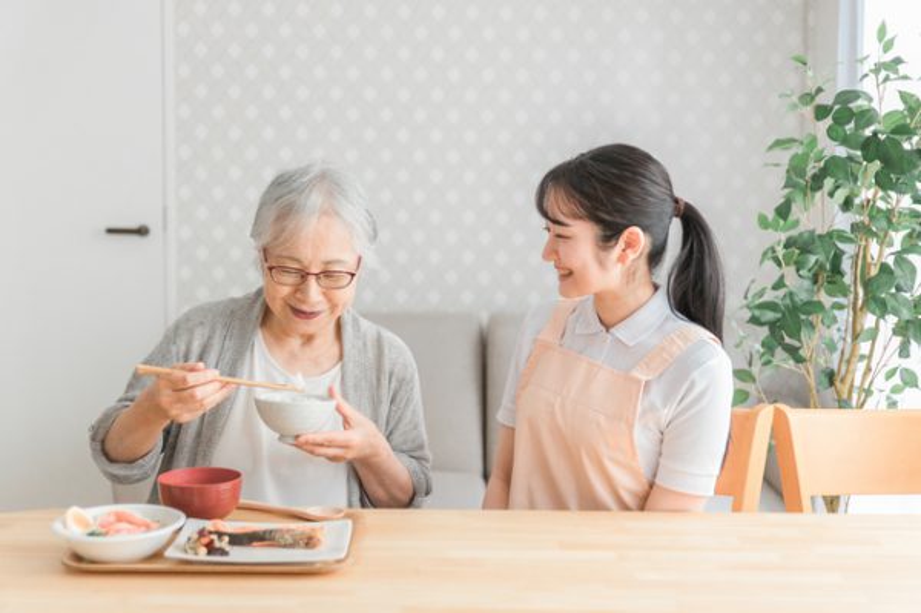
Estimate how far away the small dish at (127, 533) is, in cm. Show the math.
Endpoints: (52, 526), (182, 526)
Physical span ≈ 15.5 cm
Apparent span = 182 − 52 = 130 px
Focal length ≈ 980 px
Depth = focal length × physical span ÷ apparent span = 980 × 15.5 ÷ 130 = 116.8 cm
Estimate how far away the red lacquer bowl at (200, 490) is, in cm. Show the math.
Endpoints: (158, 493), (241, 493)
Physical span ≈ 11.1 cm
Apparent span = 241 − 158 = 83 px
Depth = focal length × physical span ÷ apparent span = 980 × 11.1 ÷ 83 = 131.1 cm
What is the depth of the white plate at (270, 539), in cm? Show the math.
Endpoints: (172, 541), (351, 541)
Physical span ≈ 21.9 cm
Apparent span = 351 − 172 = 179 px
Depth = focal length × physical span ÷ apparent span = 980 × 21.9 ÷ 179 = 119.9 cm
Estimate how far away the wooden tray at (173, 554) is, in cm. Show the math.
Endpoints: (64, 552), (350, 547)
Physical span ≈ 33.9 cm
Apparent span = √((350 − 64)² + (552 − 547)²) = 286 px
Depth = focal length × physical span ÷ apparent span = 980 × 33.9 ÷ 286 = 116.2 cm
